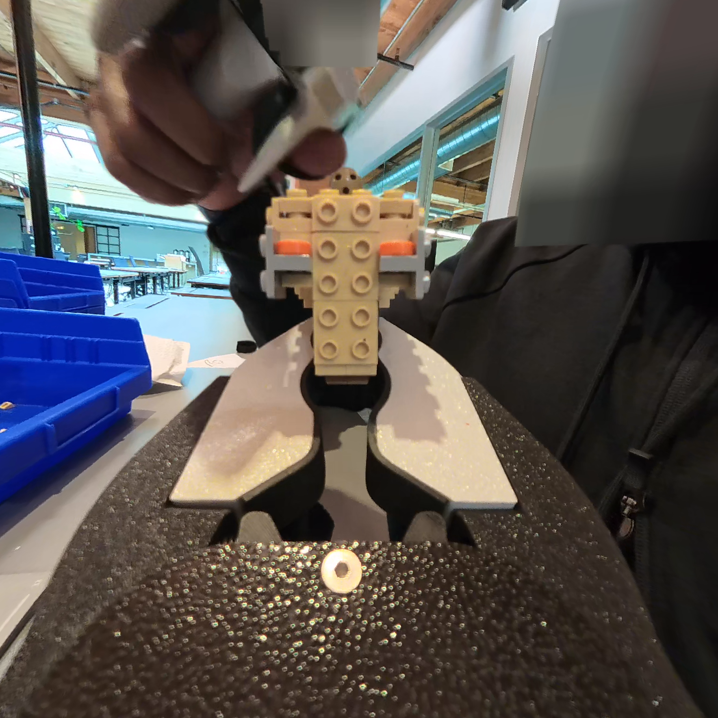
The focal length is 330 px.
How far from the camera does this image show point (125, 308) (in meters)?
1.55

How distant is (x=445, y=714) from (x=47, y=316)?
0.45m

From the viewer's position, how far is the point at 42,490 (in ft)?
0.74

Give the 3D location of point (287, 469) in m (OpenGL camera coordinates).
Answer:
(-0.015, -0.023, -0.068)

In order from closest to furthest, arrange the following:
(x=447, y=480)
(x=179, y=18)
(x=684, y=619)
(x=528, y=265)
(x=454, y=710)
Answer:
1. (x=454, y=710)
2. (x=447, y=480)
3. (x=179, y=18)
4. (x=684, y=619)
5. (x=528, y=265)

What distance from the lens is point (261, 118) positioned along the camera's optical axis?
0.12 meters

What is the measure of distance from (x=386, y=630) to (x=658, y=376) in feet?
0.75

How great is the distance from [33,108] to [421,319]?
150.6cm

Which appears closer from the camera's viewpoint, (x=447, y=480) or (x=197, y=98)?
(x=447, y=480)

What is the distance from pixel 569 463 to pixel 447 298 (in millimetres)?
195

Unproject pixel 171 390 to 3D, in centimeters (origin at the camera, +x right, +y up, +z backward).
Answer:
(-24.7, -4.1, -42.3)

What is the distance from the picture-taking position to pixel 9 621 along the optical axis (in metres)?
0.14

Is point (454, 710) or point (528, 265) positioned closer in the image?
point (454, 710)

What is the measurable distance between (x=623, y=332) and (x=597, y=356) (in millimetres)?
21

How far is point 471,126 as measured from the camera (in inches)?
123.86

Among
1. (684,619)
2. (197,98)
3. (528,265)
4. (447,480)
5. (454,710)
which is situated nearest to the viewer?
(454,710)

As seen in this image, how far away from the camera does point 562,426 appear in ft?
0.75

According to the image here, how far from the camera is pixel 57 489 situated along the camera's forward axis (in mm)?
228

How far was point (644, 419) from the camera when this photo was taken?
0.632 ft

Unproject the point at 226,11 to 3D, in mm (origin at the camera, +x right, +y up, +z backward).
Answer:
(-47, 123, -110)

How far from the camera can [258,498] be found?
0.209ft

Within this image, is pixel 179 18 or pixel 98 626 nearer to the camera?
pixel 98 626

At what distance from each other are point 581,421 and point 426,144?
3.31 m
